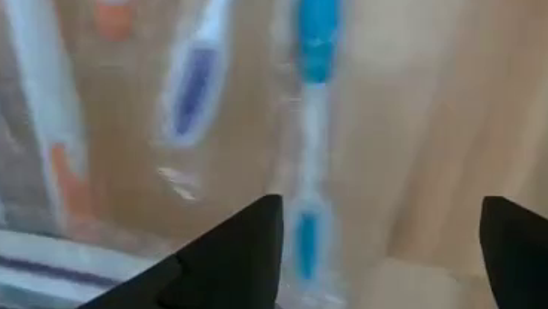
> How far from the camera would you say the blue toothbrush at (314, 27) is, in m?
0.136
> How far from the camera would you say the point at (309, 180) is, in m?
0.153
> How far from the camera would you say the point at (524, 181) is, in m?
0.162
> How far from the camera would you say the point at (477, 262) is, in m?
0.168
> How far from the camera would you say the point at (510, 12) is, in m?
0.145
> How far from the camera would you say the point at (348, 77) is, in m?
0.146
